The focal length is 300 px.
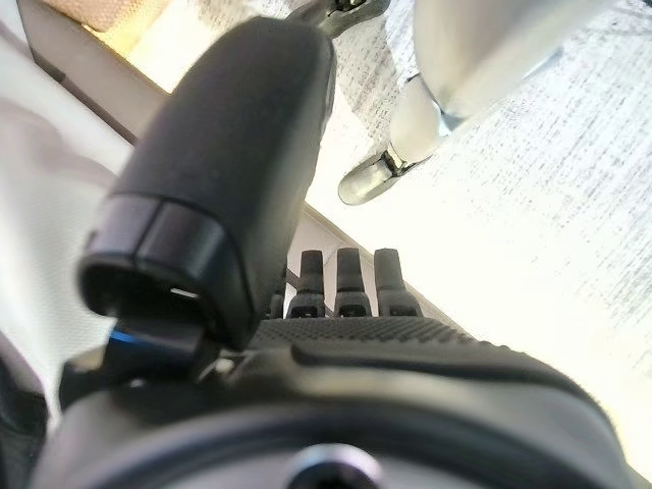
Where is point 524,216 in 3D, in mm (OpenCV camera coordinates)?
(400, -47, 554)

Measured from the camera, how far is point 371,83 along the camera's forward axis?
0.570 metres

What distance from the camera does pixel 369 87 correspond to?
57.2cm

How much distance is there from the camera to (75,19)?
511mm

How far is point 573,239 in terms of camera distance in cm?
54.5

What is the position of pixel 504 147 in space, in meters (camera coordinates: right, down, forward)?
(0.358, -0.168, 0.543)

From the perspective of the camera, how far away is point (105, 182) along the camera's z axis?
0.384 metres

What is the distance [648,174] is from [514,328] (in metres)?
0.340

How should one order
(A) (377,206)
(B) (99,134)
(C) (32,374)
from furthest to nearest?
1. (A) (377,206)
2. (B) (99,134)
3. (C) (32,374)

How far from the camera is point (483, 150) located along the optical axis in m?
0.551

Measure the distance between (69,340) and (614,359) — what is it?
848 millimetres

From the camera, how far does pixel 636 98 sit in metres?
0.494

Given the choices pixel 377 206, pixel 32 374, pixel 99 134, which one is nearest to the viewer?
pixel 32 374

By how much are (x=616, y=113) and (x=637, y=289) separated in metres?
0.309

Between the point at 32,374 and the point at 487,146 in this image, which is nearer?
the point at 32,374

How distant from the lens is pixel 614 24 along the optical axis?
484mm

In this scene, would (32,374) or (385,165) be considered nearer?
(32,374)

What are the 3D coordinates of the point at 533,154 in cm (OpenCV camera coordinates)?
(40.4, -15.4, 53.7)

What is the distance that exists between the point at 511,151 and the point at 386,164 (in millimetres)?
219

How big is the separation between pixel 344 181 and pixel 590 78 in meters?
0.434

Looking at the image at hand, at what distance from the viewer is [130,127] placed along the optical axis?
484 mm

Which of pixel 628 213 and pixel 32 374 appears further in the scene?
pixel 628 213

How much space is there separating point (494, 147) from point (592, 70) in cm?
18.7
